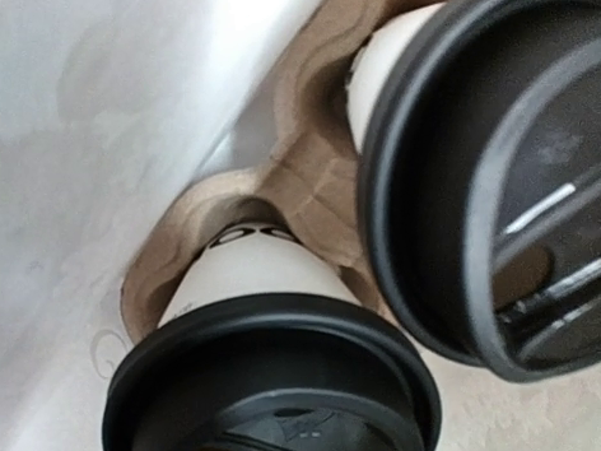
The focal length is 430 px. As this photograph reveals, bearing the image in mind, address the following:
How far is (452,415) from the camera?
0.210 metres

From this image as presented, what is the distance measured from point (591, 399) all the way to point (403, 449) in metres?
0.180

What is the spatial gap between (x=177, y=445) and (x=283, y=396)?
2.5cm

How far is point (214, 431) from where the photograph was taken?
3.04 inches

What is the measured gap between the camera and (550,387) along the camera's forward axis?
194 millimetres

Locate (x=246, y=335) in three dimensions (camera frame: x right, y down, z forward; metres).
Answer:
(-0.012, 0.024, 0.090)

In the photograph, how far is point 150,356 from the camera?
0.089 metres

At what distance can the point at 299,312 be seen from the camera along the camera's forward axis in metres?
0.092

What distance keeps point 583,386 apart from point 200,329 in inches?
8.45

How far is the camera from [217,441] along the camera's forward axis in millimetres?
79

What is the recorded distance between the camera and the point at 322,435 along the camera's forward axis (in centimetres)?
8.5

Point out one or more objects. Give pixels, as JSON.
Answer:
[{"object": "cardboard carrier", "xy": [302, 178]}]

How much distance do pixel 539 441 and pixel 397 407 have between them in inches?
7.29

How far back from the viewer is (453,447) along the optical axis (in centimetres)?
21.3

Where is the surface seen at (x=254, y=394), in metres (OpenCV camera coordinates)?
(-0.009, 0.033, 0.078)
